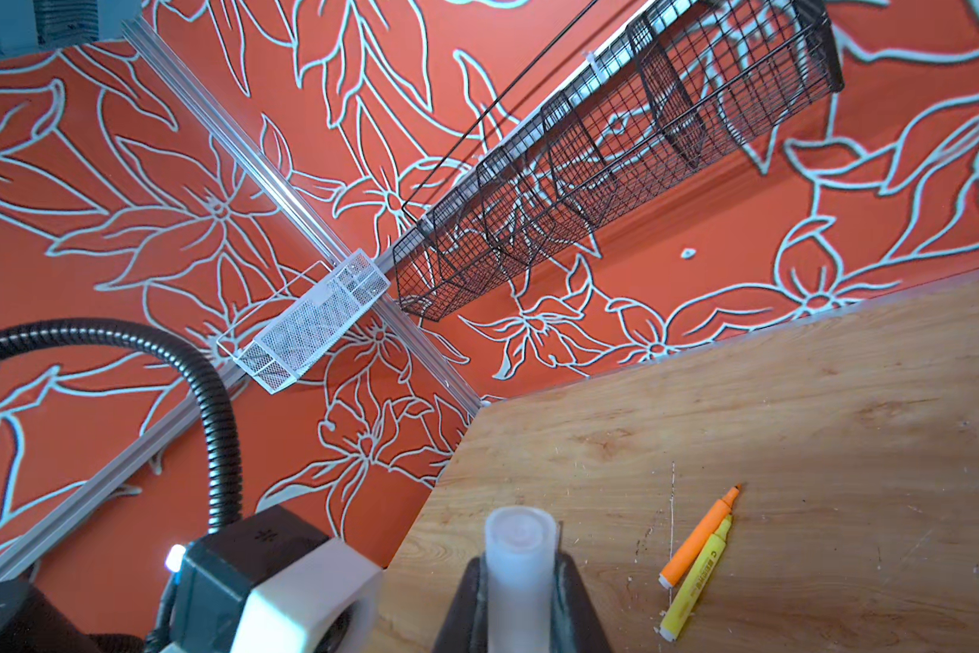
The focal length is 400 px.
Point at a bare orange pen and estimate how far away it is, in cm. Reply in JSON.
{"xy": [691, 548], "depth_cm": 39.4}
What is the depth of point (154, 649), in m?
0.114
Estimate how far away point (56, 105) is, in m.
0.622
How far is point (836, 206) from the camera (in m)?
0.459
